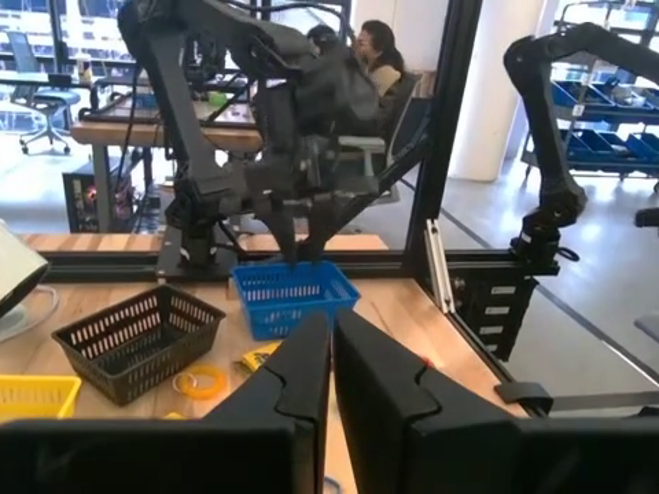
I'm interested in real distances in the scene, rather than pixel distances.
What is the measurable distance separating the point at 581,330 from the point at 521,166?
8.704ft

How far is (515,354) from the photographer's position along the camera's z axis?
205.6 cm

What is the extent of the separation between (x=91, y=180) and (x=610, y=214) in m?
4.257

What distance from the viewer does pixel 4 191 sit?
120.41 inches

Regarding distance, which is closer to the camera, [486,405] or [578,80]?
[486,405]

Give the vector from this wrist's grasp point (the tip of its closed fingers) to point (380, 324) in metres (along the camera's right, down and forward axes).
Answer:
(0.069, 0.088, 0.518)

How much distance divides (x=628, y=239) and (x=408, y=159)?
3678 mm

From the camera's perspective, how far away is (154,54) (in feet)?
1.960

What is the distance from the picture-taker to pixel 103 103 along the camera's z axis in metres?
2.164

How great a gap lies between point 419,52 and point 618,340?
262.0 centimetres

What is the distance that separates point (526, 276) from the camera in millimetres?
819

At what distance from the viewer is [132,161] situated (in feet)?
8.192

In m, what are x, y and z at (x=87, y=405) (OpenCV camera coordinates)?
(-0.246, 0.161, 0.429)

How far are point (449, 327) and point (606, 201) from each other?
4.691m

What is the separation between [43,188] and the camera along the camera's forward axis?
10.462 ft

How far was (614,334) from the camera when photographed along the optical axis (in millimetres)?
2313

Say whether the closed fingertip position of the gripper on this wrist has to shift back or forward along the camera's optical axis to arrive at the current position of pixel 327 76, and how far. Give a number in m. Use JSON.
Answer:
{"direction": "forward", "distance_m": 0.345}

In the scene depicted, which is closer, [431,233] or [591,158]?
[431,233]

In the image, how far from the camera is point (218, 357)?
1.715ft

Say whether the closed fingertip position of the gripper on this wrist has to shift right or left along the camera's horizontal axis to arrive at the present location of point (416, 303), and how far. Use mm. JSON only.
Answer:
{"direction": "right", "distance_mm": 131}

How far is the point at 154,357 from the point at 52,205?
3058mm

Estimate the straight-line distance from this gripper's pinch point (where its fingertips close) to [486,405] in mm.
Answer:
51

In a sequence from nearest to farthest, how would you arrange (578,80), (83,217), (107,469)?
(107,469) → (83,217) → (578,80)

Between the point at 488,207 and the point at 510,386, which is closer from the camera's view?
the point at 510,386

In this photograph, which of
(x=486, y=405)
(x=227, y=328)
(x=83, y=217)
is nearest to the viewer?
(x=486, y=405)

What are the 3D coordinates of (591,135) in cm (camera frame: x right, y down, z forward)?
(232.0, -99.6, 413.6)

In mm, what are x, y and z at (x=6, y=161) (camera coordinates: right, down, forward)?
(-2835, -754, 3659)
